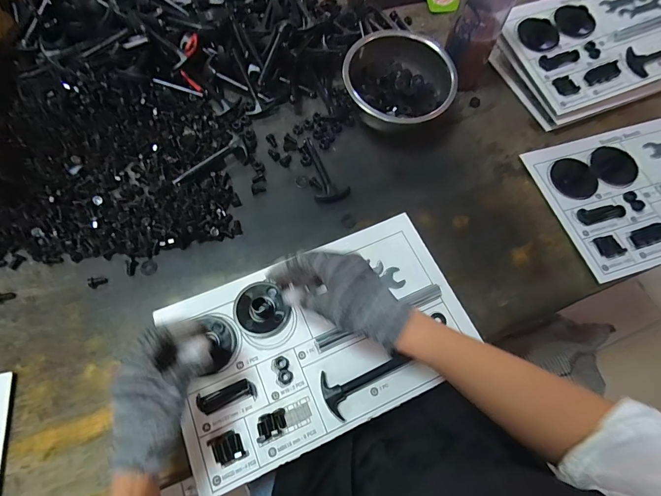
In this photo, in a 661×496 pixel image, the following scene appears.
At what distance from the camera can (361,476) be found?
40.9cm

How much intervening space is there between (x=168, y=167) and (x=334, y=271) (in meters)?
0.348

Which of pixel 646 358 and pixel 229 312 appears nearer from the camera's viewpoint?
pixel 229 312

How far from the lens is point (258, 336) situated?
0.452 m

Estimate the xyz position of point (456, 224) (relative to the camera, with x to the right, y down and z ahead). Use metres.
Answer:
(0.189, -0.036, 0.537)

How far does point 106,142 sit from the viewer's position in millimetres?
543

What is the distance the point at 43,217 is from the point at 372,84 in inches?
20.87

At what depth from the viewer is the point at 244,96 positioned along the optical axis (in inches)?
24.13

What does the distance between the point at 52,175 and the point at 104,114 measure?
117 millimetres

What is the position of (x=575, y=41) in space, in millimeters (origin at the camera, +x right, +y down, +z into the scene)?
(418, -352, 611)

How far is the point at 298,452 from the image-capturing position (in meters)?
0.404

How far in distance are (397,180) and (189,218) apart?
12.48 inches

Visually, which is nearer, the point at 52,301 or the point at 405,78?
the point at 52,301

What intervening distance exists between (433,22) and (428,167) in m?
0.345

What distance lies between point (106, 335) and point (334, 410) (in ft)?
0.985

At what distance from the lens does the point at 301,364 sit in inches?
17.38

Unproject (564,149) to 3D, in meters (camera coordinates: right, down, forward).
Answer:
(0.374, -0.158, 0.572)

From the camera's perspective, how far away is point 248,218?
1.723 feet

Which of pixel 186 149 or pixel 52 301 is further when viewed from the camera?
pixel 186 149

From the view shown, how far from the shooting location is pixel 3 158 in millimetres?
530

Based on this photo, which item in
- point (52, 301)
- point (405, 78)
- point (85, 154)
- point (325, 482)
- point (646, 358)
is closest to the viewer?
point (325, 482)

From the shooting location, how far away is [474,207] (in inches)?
21.71

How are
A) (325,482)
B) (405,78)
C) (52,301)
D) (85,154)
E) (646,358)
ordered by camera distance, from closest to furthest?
(325,482) < (52,301) < (85,154) < (405,78) < (646,358)
